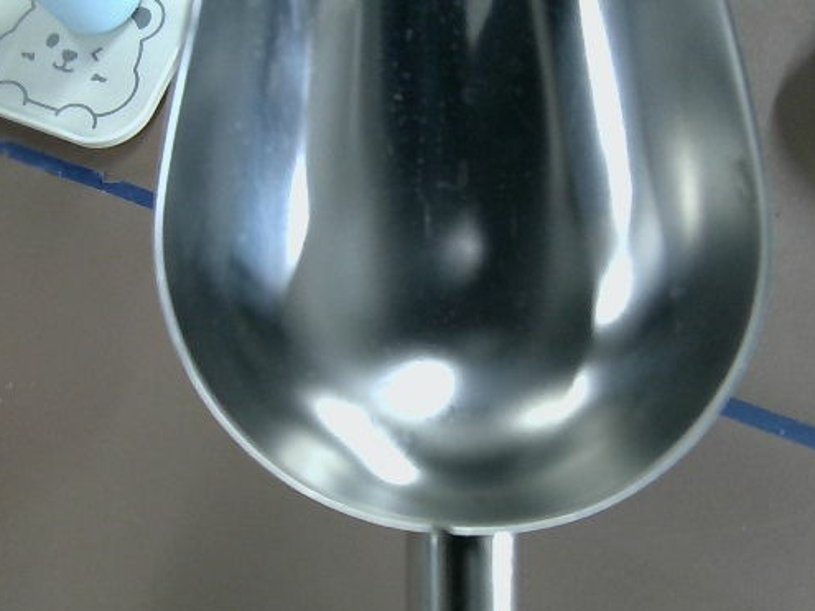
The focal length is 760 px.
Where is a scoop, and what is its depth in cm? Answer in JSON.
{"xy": [461, 213], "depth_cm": 15.5}
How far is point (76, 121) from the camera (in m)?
0.438
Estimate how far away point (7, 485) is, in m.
0.397
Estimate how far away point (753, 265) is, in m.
0.133
